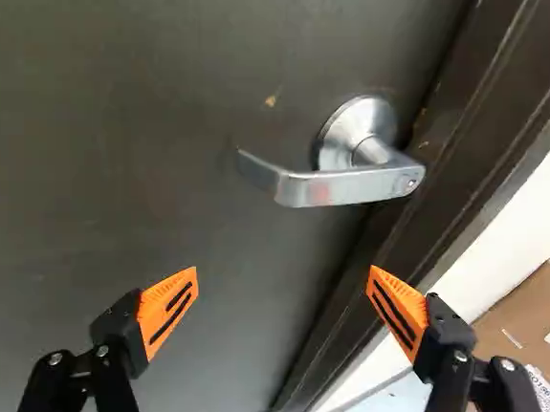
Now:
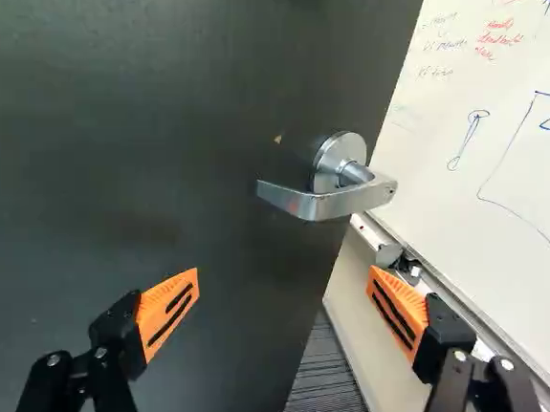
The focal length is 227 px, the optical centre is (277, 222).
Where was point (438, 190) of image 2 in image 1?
hidden
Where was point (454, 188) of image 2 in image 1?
hidden
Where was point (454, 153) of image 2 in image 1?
hidden
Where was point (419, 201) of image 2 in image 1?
hidden
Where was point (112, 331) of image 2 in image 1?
on the gripper
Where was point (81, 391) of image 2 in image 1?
on the gripper
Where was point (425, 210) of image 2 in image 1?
hidden
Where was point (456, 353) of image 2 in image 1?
on the gripper
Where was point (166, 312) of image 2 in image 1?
on the gripper
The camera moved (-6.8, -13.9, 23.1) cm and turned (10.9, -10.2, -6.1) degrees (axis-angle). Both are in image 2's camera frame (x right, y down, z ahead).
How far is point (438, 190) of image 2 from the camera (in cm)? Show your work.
Match in image 1: hidden, so can't triangulate
Depth by eye ~ 62.2 cm
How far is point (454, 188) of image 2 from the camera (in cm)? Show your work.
Match in image 1: hidden, so can't triangulate
Depth by eye ~ 57.7 cm
